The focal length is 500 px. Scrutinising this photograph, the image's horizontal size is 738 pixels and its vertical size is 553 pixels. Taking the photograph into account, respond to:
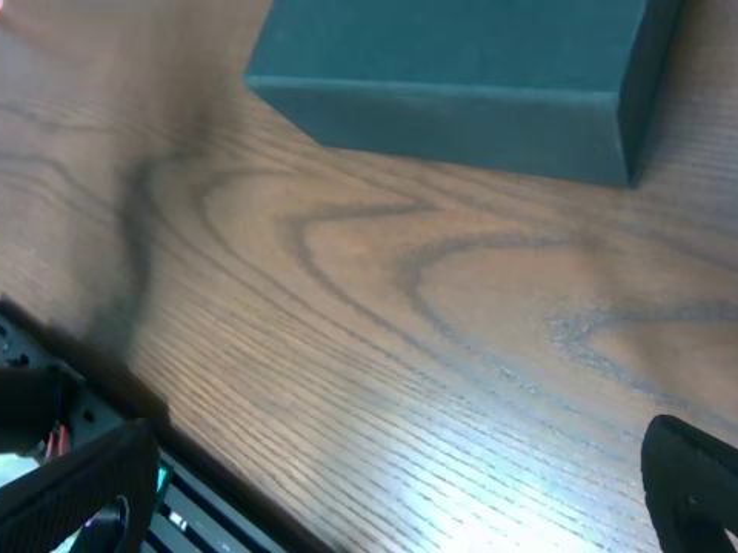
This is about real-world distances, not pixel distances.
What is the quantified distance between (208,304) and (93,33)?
1.342 feet

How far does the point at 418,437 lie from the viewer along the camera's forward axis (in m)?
0.267

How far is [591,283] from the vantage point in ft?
0.785

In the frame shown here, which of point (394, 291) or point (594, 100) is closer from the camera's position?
point (594, 100)

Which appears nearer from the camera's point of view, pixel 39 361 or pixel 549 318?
pixel 549 318

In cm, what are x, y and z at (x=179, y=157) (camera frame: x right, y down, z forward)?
(-16.2, -10.2, 43.4)

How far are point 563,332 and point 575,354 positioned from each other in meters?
0.012

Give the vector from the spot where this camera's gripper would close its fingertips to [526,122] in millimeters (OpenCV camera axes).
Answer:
(63, -100, 113)

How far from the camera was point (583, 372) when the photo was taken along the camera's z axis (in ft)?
0.761

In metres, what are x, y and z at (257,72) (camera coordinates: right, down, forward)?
(-0.061, -0.112, 0.276)

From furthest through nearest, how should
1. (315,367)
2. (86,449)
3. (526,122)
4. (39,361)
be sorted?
(39,361), (315,367), (526,122), (86,449)

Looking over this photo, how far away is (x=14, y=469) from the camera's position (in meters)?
0.370

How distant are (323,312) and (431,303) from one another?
2.92 inches

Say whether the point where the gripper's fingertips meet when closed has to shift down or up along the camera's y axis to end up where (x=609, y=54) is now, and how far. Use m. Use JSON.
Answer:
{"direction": "up", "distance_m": 0.115}

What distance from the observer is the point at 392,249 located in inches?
11.91

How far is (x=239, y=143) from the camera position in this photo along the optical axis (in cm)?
39.8

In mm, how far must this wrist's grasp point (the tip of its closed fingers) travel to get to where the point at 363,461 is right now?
199

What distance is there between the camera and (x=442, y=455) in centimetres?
25.9

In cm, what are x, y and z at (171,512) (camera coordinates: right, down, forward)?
(-12.6, 15.2, 32.5)

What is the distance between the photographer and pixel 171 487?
329 mm

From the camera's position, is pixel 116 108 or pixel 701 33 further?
pixel 116 108

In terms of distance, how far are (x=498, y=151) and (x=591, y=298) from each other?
0.087m

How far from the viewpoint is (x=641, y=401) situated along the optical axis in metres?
0.217

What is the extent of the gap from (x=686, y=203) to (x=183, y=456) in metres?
0.337

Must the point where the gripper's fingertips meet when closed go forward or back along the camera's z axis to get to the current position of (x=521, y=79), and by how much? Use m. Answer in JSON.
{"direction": "forward", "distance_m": 0.097}

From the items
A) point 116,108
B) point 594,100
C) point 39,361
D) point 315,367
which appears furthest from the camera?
point 116,108

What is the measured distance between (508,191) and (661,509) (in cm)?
21.1
